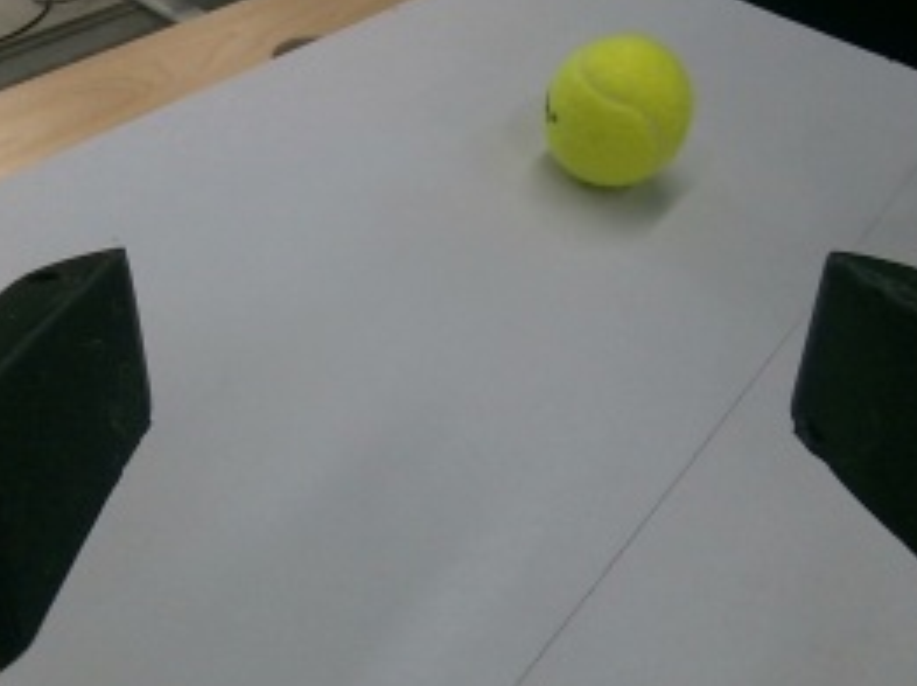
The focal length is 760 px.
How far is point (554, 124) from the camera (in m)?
0.34
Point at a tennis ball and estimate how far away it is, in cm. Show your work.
Location: (621, 99)
Opposite edges: (619, 36), (619, 187)
Apparent size = 187 - 36 = 151 px
Real size ~ 6.4 cm
Depth = focal length * real size / apparent size = 760 * 6.4 / 151 = 32.2 cm
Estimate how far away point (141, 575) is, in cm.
22.1
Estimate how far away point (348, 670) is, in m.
0.21
